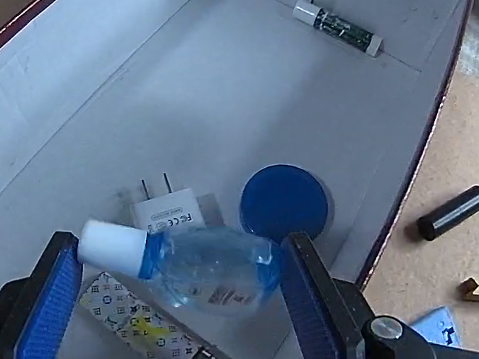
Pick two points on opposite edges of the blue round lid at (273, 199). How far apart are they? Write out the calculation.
True size ≈ 5.2 cm
Opposite edges: (244, 188), (328, 220)
Apparent size = √((328 − 244)² + (220 − 188)²) = 90 px
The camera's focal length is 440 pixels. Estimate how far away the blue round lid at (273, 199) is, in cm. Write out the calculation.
Depth = focal length × true size ÷ apparent size = 440 × 5.2 ÷ 90 = 25.4 cm
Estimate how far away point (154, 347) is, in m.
0.20
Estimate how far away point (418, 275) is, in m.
0.22
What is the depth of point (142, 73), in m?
0.30
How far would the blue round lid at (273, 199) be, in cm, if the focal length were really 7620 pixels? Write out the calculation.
Depth = focal length × true size ÷ apparent size = 7620 × 5.2 ÷ 90 = 440.3 cm
